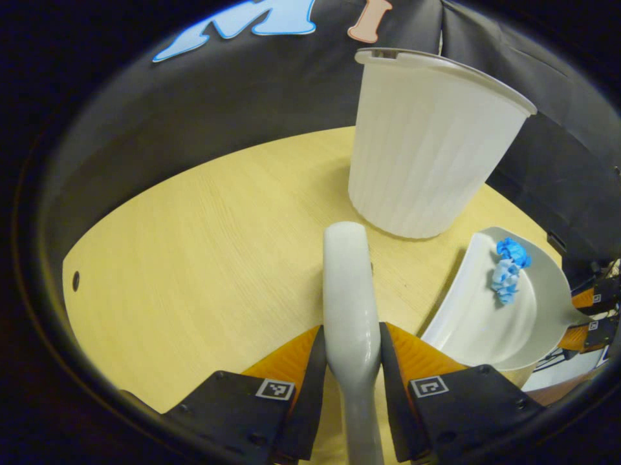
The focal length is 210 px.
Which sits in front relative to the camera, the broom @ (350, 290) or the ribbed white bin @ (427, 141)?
broom

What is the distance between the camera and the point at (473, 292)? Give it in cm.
22.6

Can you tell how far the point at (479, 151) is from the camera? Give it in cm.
14.7

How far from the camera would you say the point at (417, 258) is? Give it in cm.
27.4

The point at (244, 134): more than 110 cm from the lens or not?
No.

